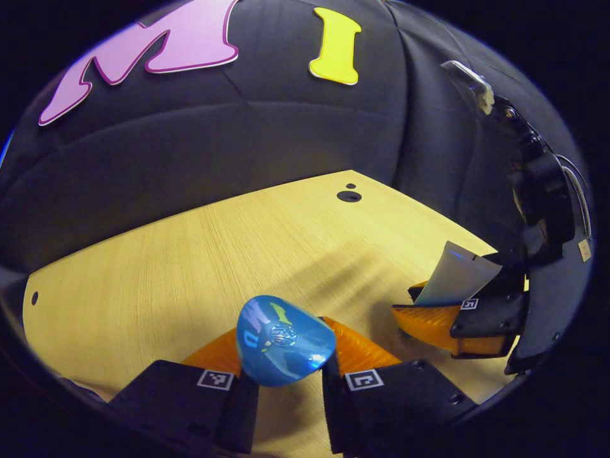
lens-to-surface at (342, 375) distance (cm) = 6.7
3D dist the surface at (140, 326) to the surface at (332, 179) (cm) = 51.2
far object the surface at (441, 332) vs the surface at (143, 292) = surface at (143, 292)
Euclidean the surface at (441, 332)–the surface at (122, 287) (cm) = 37.3
